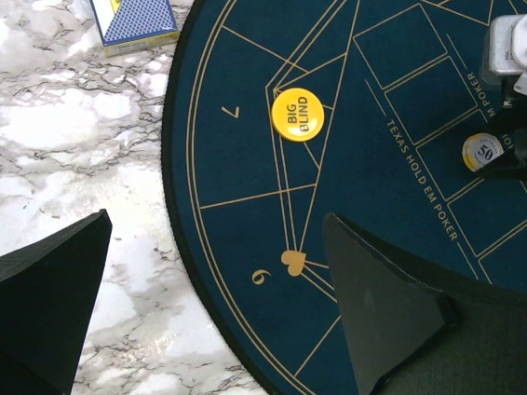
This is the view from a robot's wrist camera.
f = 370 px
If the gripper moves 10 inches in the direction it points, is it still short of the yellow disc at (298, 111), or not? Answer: no
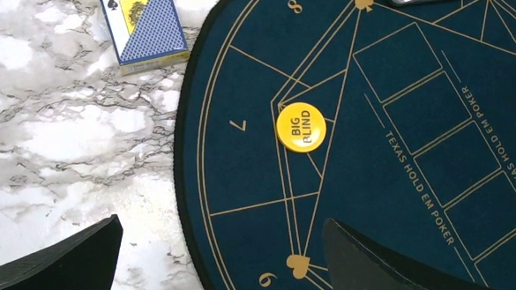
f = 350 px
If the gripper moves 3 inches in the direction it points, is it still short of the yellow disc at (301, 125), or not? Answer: yes
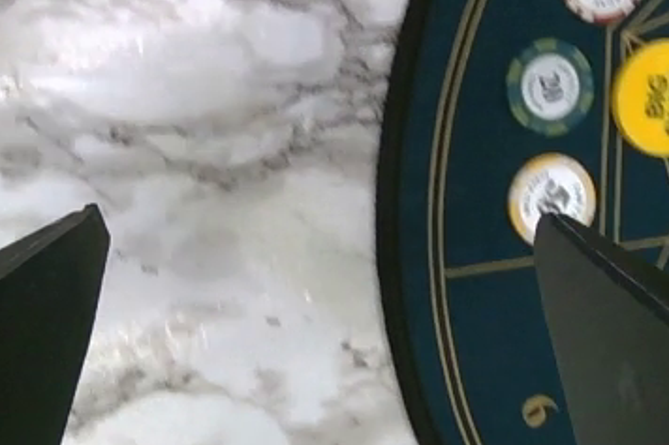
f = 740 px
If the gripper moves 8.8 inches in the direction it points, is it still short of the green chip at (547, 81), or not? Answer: no
